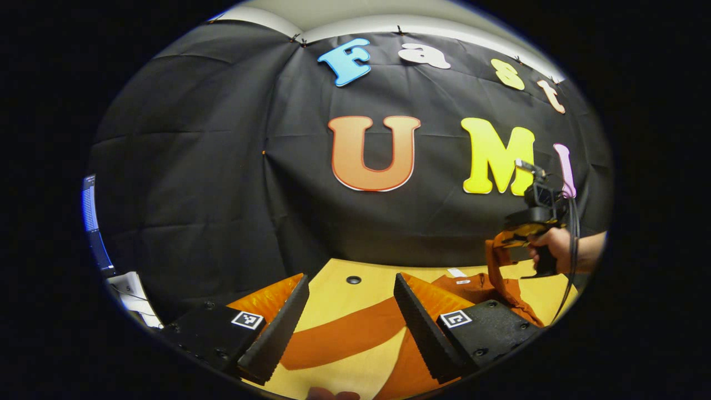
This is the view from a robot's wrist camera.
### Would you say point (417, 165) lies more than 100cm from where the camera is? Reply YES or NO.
NO

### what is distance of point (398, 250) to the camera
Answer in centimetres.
64.7cm

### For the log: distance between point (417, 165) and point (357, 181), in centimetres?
21.7cm

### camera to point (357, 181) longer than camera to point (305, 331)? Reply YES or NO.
YES

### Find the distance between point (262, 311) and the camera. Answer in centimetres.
7.6cm

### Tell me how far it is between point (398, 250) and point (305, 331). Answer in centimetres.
46.5cm

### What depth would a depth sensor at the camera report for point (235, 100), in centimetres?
48.8cm

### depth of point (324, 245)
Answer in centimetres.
74.3cm

